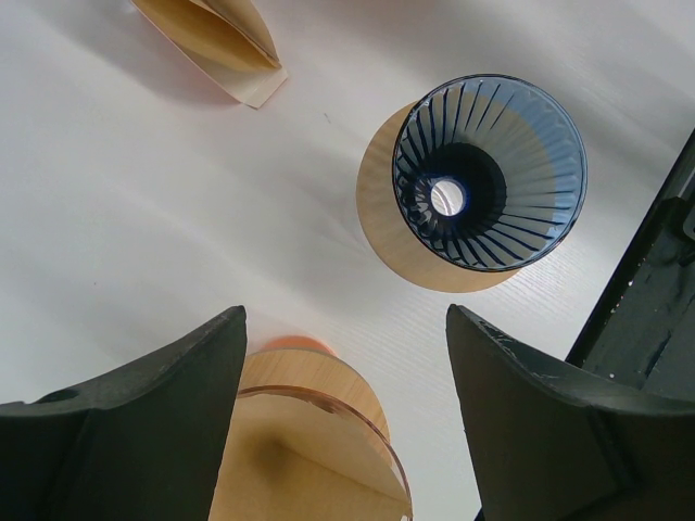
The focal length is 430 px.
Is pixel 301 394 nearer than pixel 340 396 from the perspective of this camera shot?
Yes

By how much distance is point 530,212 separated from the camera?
23.3 centimetres

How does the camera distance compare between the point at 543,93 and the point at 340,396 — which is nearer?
the point at 543,93

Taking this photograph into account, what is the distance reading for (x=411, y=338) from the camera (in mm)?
395

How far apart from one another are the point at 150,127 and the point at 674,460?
0.428m

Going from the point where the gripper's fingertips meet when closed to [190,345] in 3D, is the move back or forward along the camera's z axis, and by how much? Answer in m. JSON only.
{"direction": "back", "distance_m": 0.044}

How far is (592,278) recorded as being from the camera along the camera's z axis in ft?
1.340

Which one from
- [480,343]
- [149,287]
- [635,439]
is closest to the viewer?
[635,439]

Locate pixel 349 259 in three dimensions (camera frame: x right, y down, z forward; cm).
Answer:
(-0.2, -0.4, 39.3)

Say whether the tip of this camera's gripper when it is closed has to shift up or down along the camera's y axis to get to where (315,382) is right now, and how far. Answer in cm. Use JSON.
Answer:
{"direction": "down", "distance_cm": 5.2}

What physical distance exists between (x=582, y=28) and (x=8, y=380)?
0.627m

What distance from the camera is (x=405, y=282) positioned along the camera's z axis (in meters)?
0.395

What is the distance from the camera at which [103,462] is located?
6.4 centimetres

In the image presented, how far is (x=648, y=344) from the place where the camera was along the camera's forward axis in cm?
40.7

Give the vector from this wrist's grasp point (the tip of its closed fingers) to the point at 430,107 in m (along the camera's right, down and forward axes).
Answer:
(0.041, -0.095, 0.061)

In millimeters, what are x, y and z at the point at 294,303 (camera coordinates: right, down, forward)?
(-52, 36, 389)

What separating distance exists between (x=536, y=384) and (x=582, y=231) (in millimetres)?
384

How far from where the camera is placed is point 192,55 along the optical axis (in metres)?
0.328

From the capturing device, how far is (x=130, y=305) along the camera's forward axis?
1.244 feet

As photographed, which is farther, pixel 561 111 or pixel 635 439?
pixel 561 111

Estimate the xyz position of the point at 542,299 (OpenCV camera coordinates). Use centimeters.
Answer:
(18.3, 3.4, 40.5)

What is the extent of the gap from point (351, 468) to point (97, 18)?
437 millimetres

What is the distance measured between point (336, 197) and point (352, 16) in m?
0.173

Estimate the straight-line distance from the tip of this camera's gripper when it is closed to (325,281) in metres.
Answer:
0.243

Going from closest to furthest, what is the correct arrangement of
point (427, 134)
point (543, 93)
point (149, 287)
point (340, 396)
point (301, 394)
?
point (301, 394) < point (543, 93) < point (427, 134) < point (340, 396) < point (149, 287)

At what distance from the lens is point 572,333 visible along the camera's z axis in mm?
406

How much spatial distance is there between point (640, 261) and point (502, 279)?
250 mm
